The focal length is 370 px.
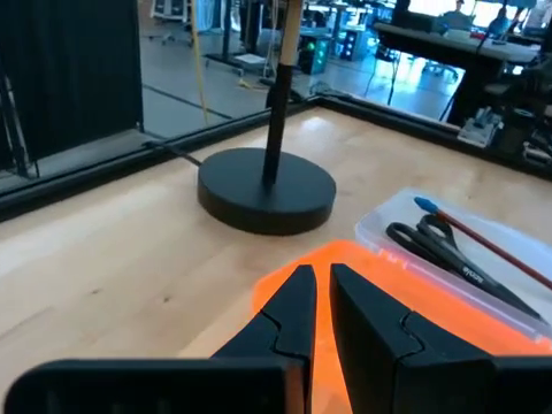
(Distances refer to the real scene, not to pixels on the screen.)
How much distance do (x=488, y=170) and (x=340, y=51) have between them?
510.3 centimetres

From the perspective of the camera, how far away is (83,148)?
7.757ft

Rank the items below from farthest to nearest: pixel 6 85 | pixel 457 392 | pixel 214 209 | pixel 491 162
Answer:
pixel 6 85
pixel 491 162
pixel 214 209
pixel 457 392

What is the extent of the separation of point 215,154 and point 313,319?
14.93 inches

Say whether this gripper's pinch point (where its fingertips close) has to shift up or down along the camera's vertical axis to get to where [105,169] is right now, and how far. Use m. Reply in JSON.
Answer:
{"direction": "up", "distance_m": 0.059}

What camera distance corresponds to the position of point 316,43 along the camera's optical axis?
510.4 cm

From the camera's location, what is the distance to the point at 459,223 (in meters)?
0.377

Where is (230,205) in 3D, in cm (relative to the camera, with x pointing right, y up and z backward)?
(-4.3, 0.2, -35.2)

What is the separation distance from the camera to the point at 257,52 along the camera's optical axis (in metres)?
5.058

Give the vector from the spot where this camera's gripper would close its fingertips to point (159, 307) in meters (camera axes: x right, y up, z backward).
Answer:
(-0.096, -0.052, -0.156)

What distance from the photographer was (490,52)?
0.995m

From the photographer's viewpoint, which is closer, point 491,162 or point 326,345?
point 326,345

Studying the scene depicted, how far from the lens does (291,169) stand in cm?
43.0

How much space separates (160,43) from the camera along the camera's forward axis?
538.4 centimetres

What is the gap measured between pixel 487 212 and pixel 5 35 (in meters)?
2.168

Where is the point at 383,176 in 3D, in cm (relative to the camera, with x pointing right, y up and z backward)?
(15.1, 4.3, -52.1)

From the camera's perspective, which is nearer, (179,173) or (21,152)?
(179,173)

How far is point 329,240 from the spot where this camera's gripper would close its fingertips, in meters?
0.262

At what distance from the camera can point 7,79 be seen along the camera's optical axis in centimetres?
180.7

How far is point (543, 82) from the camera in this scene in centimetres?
56.6

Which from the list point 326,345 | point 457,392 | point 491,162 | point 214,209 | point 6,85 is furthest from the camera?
point 6,85

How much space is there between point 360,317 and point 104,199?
0.352 m

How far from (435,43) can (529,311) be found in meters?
1.029

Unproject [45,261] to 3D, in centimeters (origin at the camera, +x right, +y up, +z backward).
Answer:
(-17.7, -4.2, -28.8)

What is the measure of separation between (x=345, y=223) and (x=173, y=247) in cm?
18.1

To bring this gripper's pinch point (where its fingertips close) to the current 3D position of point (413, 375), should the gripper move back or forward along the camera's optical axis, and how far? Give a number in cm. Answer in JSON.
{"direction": "back", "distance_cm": 5.6}

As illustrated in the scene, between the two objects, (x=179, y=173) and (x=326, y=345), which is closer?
(x=326, y=345)
